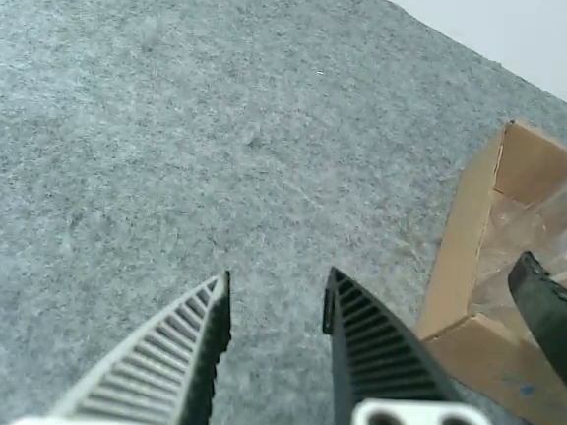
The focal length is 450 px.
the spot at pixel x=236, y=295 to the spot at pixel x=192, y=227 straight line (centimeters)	4.0
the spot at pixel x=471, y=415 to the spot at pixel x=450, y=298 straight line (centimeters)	13.8
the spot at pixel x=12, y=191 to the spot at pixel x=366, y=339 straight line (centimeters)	17.5
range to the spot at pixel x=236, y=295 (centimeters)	21.0
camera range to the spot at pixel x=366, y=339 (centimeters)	10.4
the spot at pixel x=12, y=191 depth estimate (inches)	7.9
